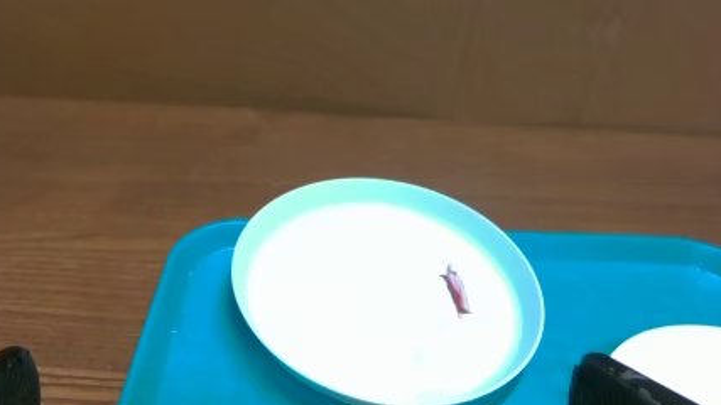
the 3d offset from hand to the wet tray near (213, 402) in hand frame
I need it in inches. Spell it out.
left two inches, then down six inches, then forward five inches

How should I move, left or right, to get my gripper in line with the plate near (387, 284)?
right

how far do the fingers have to go forward to get to the plate near (387, 284)
I need it in inches. Spell it out.
nine inches

